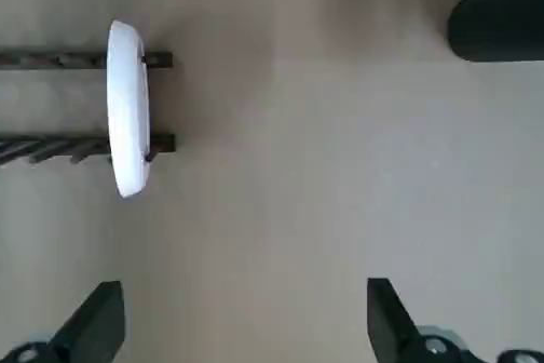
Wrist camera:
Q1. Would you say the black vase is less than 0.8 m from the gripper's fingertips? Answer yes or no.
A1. Yes.

